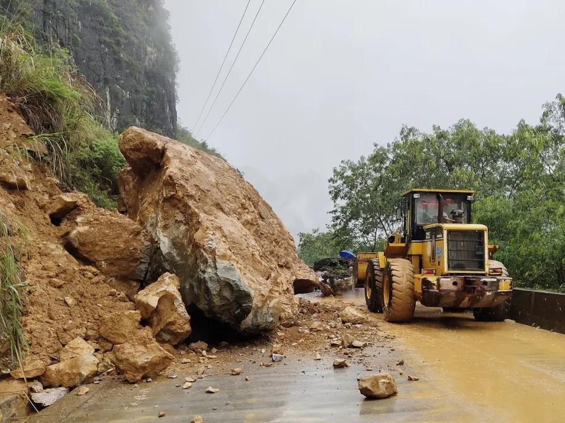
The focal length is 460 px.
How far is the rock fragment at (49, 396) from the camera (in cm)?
398.6
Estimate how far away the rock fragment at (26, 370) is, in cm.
415.2
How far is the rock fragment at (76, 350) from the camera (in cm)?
469.9
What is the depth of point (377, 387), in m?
4.184
